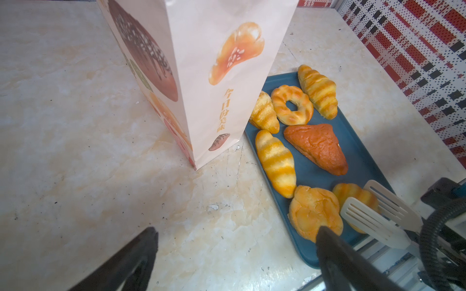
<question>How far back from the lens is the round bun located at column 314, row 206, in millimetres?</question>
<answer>275mm</answer>
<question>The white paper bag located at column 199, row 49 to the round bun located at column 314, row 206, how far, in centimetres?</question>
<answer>27.8cm</answer>
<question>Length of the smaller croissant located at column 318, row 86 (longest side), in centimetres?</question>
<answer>14.5cm</answer>
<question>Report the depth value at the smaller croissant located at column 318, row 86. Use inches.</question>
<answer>15.5in</answer>
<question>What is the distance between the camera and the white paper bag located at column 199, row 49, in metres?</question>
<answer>0.102m</answer>
